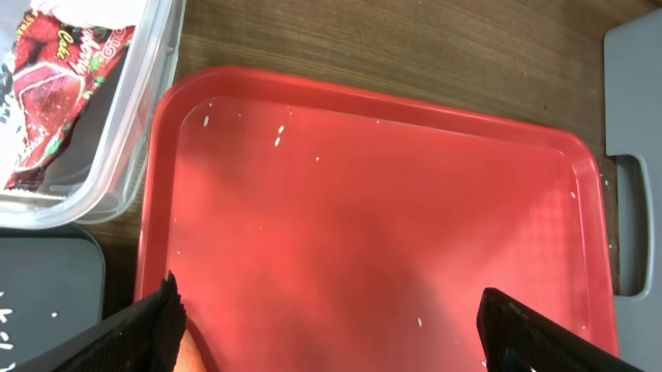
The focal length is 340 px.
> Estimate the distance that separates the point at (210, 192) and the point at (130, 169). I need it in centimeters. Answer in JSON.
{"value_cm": 4.6}
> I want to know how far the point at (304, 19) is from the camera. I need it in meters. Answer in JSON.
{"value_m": 0.261}
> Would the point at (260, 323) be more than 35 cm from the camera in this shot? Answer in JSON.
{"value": false}
